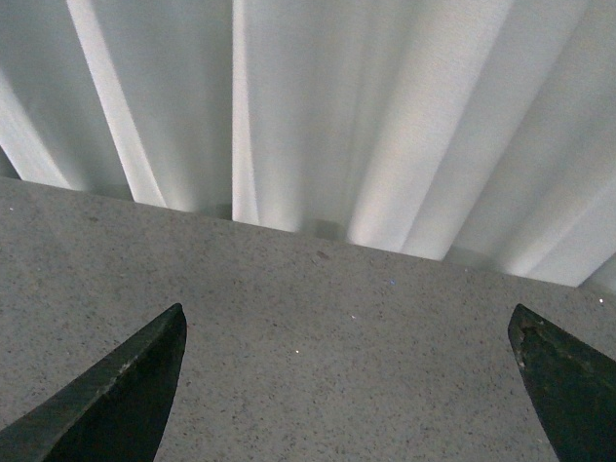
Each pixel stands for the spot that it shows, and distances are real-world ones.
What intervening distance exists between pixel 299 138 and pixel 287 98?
0.170 ft

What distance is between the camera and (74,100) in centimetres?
42.9

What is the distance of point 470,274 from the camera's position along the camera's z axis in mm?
474

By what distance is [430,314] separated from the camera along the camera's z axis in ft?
1.400

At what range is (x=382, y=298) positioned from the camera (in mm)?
437

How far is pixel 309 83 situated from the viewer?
1.170 ft

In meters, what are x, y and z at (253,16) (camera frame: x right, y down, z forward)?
(-0.040, -0.160, 0.290)

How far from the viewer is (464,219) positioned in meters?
0.446

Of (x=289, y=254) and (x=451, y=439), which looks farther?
(x=289, y=254)

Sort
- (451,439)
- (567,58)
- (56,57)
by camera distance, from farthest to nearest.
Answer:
(56,57) > (451,439) > (567,58)

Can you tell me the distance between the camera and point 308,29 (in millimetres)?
317

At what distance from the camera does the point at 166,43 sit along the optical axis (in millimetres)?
356

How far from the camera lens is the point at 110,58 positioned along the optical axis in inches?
13.36

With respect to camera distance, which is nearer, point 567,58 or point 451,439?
point 567,58

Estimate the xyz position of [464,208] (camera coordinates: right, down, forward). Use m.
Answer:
(0.171, -0.025, 0.424)

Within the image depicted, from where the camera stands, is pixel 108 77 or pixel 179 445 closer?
pixel 179 445

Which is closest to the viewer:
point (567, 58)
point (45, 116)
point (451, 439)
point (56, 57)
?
point (567, 58)

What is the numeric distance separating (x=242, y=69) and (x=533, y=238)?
0.348 meters

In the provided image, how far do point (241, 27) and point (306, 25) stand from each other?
0.179 feet

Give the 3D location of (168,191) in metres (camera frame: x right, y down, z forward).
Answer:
(-0.173, -0.049, 0.482)

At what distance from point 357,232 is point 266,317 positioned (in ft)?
0.491

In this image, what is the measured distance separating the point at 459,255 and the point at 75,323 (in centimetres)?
44.6

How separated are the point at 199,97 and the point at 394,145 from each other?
207 mm
